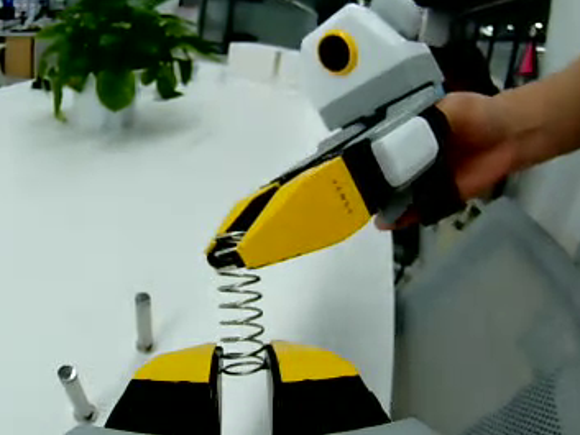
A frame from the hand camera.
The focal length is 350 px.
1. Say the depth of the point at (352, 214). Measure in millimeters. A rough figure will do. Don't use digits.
one hundred twenty-five millimetres
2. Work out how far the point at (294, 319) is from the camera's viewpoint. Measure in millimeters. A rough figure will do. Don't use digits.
three hundred twenty-seven millimetres
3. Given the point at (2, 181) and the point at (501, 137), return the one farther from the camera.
the point at (2, 181)
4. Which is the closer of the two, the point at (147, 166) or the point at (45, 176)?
the point at (45, 176)
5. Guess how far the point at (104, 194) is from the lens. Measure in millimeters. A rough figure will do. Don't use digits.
four hundred thirty-one millimetres
